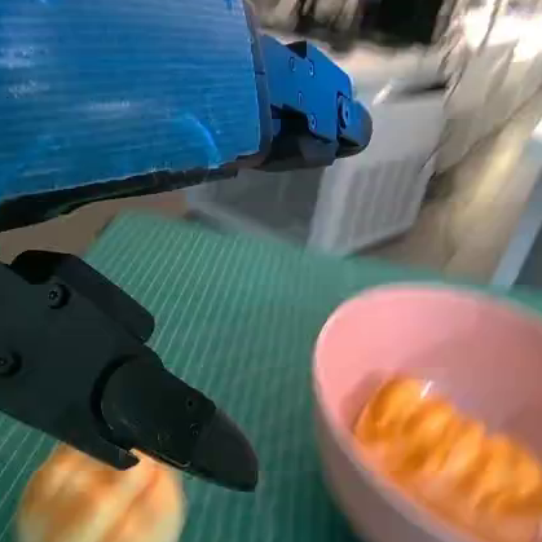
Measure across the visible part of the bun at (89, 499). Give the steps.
Physical span: about 7.7 cm
Endpoints: (20, 499), (184, 499)
Span in the image = 184 - 20 = 164 px
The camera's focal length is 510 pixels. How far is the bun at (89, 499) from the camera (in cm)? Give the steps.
Depth = focal length * physical span / span in the image = 510 * 7.7 / 164 = 23.9 cm
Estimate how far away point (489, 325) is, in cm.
34.0
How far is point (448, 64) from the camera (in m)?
1.841
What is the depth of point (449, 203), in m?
2.566
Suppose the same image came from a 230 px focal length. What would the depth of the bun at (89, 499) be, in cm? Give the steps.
Depth = focal length * physical span / span in the image = 230 * 7.7 / 164 = 10.8 cm
